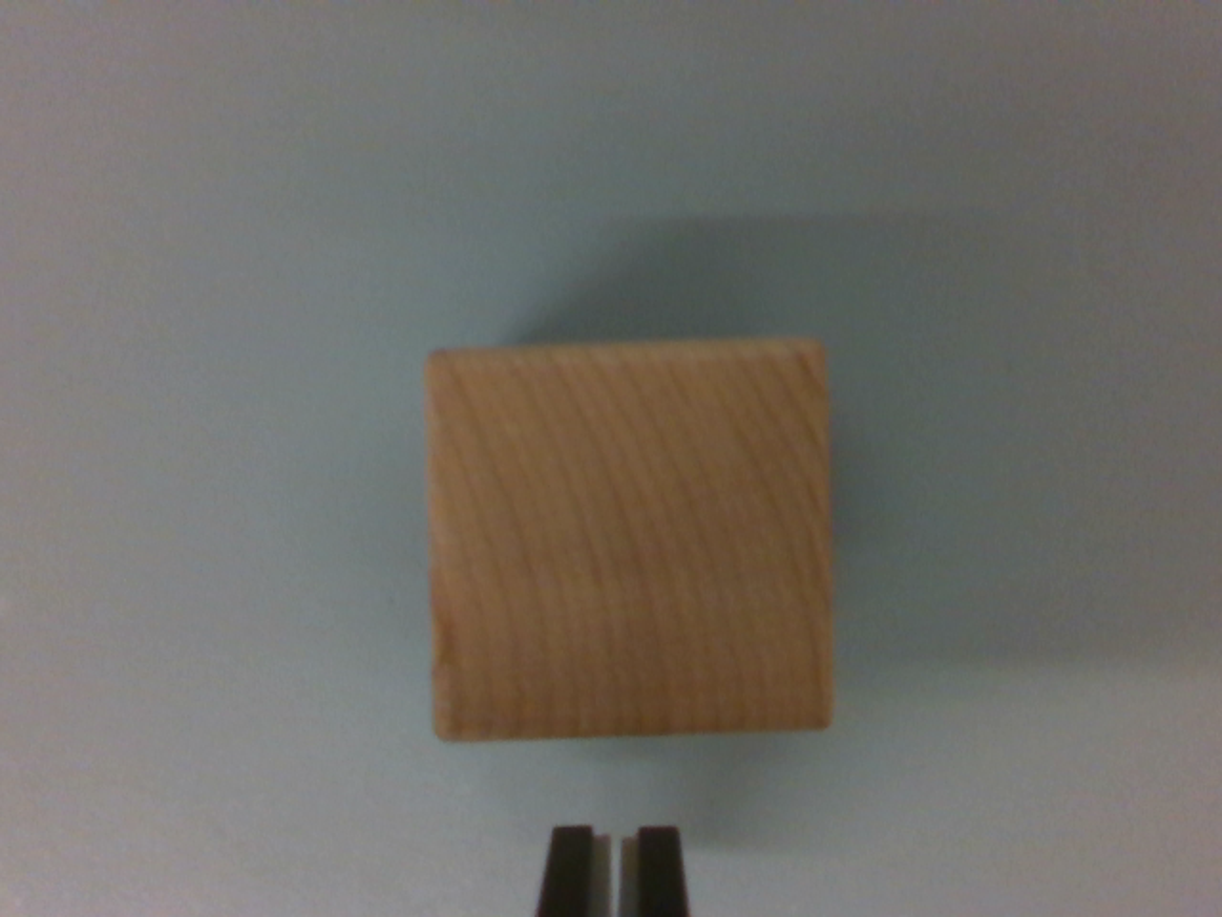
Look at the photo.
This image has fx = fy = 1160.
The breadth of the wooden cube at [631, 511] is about 0.043 m.
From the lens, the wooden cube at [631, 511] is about 0.126 m away.
